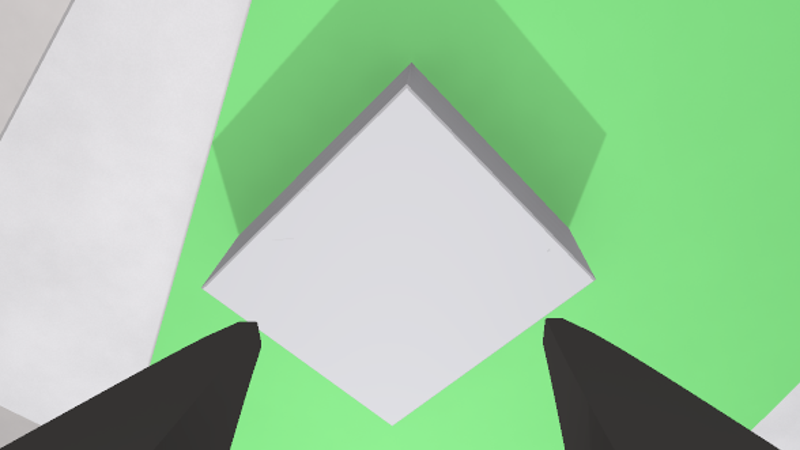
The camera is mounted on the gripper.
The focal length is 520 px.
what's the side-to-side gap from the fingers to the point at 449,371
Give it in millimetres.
16 mm to the right
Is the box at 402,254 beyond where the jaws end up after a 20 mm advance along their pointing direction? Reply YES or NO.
YES
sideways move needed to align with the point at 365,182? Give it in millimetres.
14 mm to the left
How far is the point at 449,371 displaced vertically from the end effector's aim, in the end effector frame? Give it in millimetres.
55 mm down
